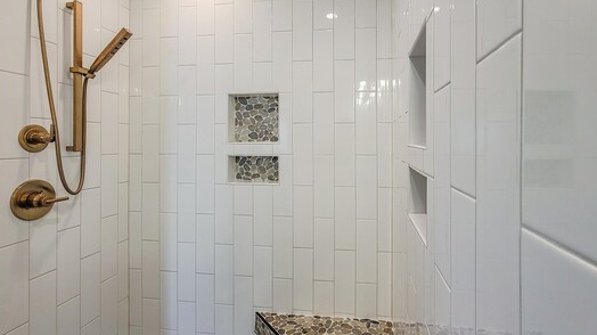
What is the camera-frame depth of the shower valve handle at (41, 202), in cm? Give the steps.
Opposite edges: (12, 214), (52, 185)
Physical span parallel to the image plane: about 20.7 cm
Span in the image = sqrt((52 - 12)^2 + (214 - 185)^2) = 49 px
Focal length: about 320 px
Distance from the camera = focal length * physical span / span in the image = 320 * 20.7 / 49 = 135.2 cm
